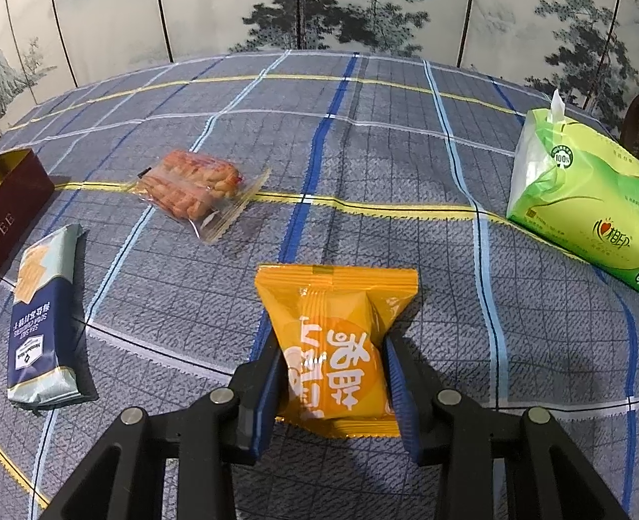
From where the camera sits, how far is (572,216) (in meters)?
0.13

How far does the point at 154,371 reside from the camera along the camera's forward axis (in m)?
0.12

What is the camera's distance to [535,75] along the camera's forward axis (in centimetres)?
66.7

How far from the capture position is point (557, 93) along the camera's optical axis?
0.13 meters

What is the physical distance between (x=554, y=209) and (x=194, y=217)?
204 mm

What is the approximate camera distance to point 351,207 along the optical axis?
6.94 inches

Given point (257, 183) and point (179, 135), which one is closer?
point (257, 183)

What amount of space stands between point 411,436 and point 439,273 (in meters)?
0.10

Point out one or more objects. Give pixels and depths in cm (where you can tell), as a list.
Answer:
- navy cracker pack (40, 311)
- green tissue pack (594, 206): 12.1 cm
- orange snack packet (333, 336): 9.8 cm

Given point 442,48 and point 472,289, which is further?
point 442,48

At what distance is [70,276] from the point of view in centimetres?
14.4

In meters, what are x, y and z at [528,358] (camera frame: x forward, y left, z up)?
(0.114, -0.097, -0.046)

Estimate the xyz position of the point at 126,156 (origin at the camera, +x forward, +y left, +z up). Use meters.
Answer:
(0.229, 0.176, 0.093)

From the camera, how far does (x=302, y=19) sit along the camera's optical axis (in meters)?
0.68

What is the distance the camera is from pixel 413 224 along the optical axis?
0.17 m

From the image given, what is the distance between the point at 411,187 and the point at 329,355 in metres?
0.12

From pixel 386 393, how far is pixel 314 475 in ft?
0.14

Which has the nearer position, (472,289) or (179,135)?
(472,289)
